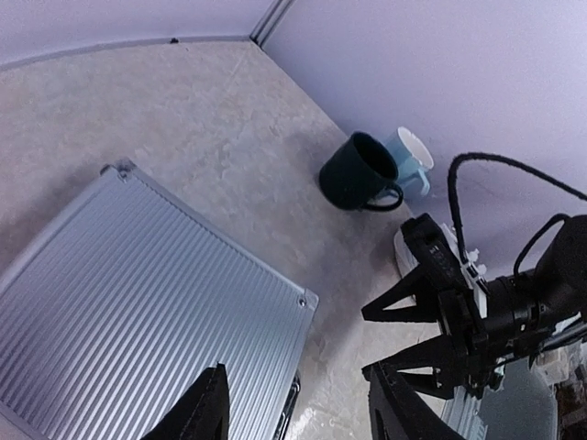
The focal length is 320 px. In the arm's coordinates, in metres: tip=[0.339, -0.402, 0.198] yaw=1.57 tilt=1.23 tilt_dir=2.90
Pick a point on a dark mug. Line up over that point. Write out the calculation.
Dark mug: at (361, 173)
Where the gripper would land: (172, 413)
Gap right in the image ≈ 0.171 m
Gap up in the image ≈ 0.294 m
Image right, in the arm's axes = (cos(yaw), sin(yaw)) = (cos(1.57), sin(1.57)) = (0.001, 1.000)
Image up, in the arm's axes = (-sin(yaw), cos(yaw)) = (-1.000, 0.001)
Move = gap right · image right + gap up · image up = 0.171 · (0.001, 1.000) + 0.294 · (-1.000, 0.001) = (-0.294, 0.171) m
New position = tip + move = (0.339, -0.402) + (-0.294, 0.171) = (0.045, -0.231) m
Distance to move = √((-0.294)² + 0.171²) = 0.340 m
Lined up before the move (within 0.02 m)? 0.340 ≥ 0.02, so no
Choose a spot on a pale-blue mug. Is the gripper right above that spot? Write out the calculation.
Pale-blue mug: at (415, 160)
Where the gripper would land: (172, 413)
Gap right in the image ≈ 0.253 m
Gap up in the image ≈ 0.336 m
Image right, in the arm's axes = (cos(yaw), sin(yaw)) = (cos(1.57), sin(1.57)) = (0.001, 1.000)
Image up, in the arm's axes = (-sin(yaw), cos(yaw)) = (-1.000, 0.001)
Move = gap right · image right + gap up · image up = 0.253 · (0.001, 1.000) + 0.336 · (-1.000, 0.001) = (-0.336, 0.253) m
New position = tip + move = (0.339, -0.402) + (-0.336, 0.253) = (0.003, -0.149) m
Distance to move = √((-0.336)² + 0.253²) = 0.421 m
Lined up (within 0.02 m)? 0.421 ≥ 0.02, so no
